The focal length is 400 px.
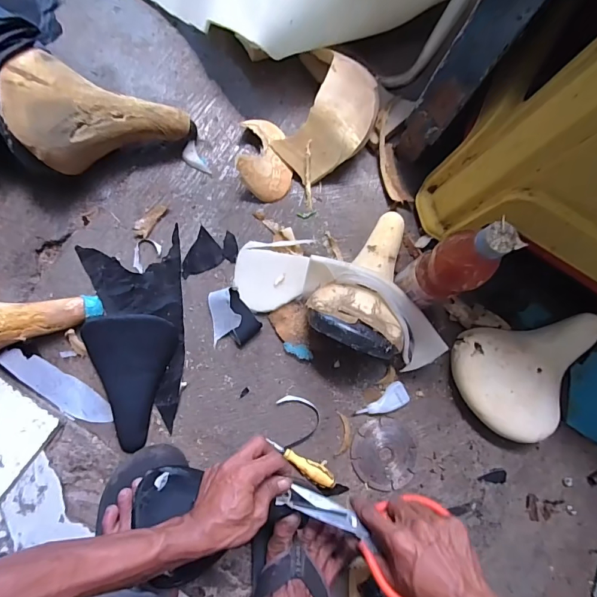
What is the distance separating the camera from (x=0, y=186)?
22.38 inches

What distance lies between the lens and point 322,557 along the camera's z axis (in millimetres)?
510

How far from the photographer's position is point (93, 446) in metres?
0.530

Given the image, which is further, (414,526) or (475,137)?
(475,137)

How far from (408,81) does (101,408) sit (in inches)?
25.66

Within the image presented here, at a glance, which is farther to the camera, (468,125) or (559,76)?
(468,125)

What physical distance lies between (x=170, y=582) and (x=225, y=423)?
198 millimetres

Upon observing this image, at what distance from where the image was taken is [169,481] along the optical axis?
0.481 meters

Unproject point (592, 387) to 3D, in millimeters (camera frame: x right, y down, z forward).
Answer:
(457, 141, 638)

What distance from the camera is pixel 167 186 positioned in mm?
606

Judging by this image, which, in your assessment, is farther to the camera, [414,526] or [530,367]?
[530,367]

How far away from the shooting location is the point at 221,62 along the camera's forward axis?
2.128ft

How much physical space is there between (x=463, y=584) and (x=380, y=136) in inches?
22.99

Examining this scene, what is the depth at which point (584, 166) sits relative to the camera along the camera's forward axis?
0.433m

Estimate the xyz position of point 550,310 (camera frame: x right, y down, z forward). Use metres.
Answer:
(0.371, 0.020, 0.610)

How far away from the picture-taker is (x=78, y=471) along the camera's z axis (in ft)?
1.698

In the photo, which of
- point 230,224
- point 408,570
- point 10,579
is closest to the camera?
point 10,579

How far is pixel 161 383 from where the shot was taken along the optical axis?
553mm

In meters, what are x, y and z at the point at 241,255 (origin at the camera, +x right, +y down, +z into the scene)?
(-0.085, -0.062, 0.594)

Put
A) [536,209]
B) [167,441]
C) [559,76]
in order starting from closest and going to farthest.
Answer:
[559,76], [536,209], [167,441]

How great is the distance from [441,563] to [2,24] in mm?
804

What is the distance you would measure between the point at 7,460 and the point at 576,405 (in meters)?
0.833

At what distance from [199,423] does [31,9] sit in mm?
657
